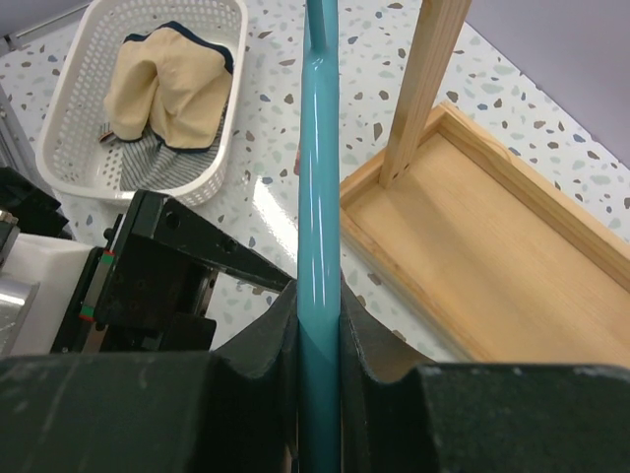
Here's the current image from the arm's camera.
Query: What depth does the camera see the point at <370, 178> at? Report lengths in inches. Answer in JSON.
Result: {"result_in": 20.1}
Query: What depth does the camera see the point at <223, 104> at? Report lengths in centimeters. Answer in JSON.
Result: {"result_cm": 53.6}
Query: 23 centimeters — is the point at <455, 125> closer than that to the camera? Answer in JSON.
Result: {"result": false}
